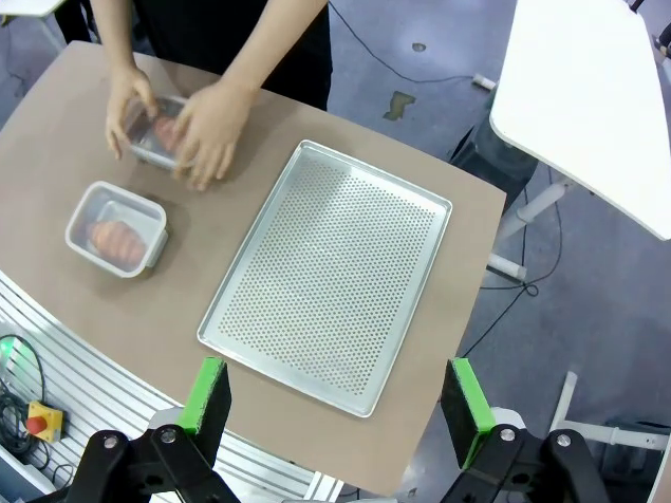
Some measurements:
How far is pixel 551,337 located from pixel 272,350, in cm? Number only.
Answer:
145.0
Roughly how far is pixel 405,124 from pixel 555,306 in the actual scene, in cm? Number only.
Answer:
113.7
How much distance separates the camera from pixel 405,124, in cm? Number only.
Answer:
179.7
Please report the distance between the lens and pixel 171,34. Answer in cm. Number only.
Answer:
67.8
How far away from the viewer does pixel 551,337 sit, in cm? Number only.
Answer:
152.5
